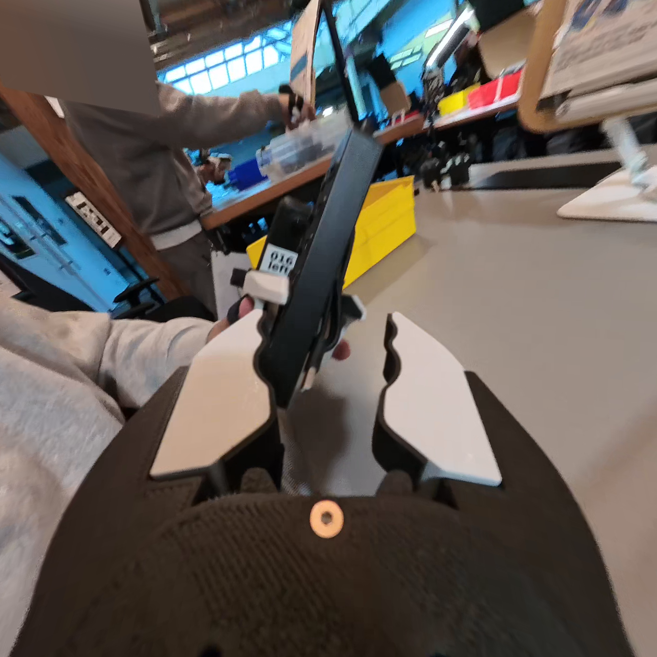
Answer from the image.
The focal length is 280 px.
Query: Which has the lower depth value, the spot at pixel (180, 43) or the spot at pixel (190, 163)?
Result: the spot at pixel (190, 163)
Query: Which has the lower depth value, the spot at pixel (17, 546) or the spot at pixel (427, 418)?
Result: the spot at pixel (427, 418)
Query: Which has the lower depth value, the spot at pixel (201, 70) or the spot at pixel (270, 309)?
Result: the spot at pixel (270, 309)
